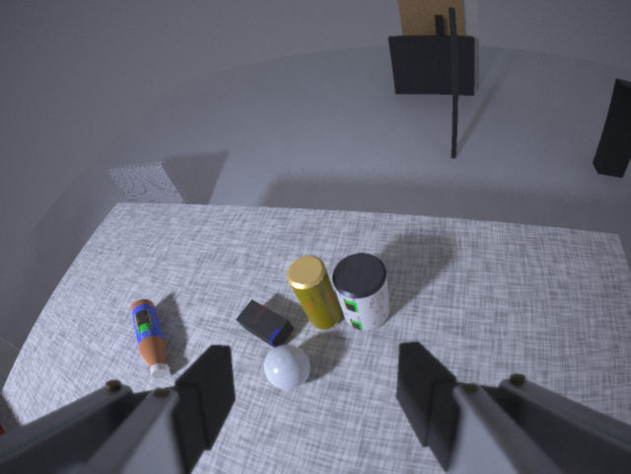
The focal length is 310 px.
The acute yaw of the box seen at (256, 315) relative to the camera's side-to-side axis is 34°.
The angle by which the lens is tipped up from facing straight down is 44°.
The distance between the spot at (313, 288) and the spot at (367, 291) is 69mm.
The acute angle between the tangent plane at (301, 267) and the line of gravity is 90°.
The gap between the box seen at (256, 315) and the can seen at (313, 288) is 29mm.
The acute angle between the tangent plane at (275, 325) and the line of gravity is 89°.
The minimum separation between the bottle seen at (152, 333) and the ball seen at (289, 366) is 192mm.
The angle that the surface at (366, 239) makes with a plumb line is 90°.
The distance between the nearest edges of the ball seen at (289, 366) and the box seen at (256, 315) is 15mm.
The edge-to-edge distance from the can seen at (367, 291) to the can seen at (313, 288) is 4mm.
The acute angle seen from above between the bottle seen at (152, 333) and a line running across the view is 57°.
